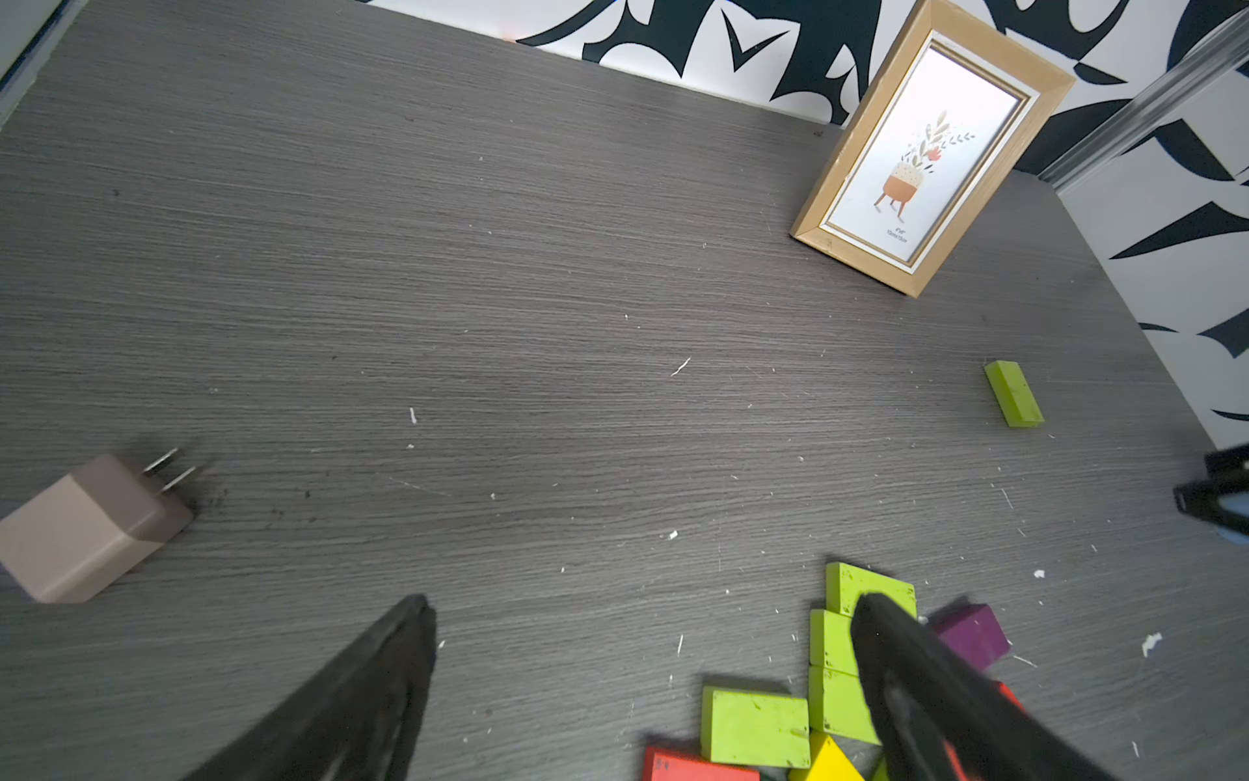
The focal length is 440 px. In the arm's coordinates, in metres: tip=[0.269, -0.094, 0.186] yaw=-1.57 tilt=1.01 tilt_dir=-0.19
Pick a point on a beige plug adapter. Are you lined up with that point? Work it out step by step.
Beige plug adapter: pixel (123, 530)
Spot straight below the gripper: (546, 630)
Error right in the picture ≈ -0.185 m
Error up in the picture ≈ 0.034 m
Picture right, in the arm's axes = (cos(yaw), sin(yaw)) = (cos(-1.57), sin(-1.57)) = (0.001, -1.000)
Picture up, in the arm's axes = (-sin(yaw), cos(yaw)) = (1.000, 0.001)
Move = error right × picture right + error up × picture up = -0.185 × (0.001, -1.000) + 0.034 × (1.000, 0.001) = (0.034, 0.185) m
Target = tip + move = (0.269, -0.094) + (0.034, 0.185) = (0.303, 0.091) m
Distance to move = √(0.034² + 0.185²) = 0.188 m
Lined up (within 0.02 m)? 0.188 ≥ 0.02, so no
